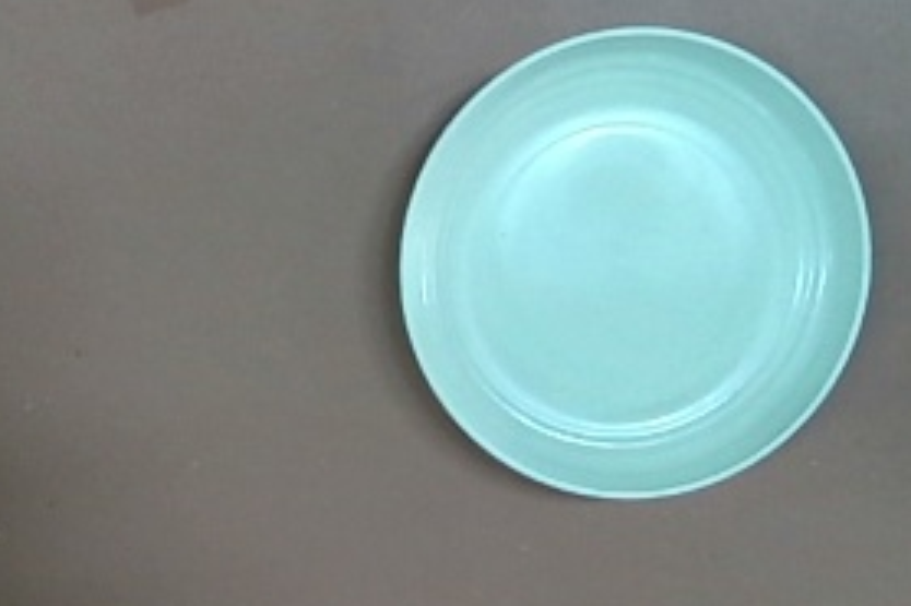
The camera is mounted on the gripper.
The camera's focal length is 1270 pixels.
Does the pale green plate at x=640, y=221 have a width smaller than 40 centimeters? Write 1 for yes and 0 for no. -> 1
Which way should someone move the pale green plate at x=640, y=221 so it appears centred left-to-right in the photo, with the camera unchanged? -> left
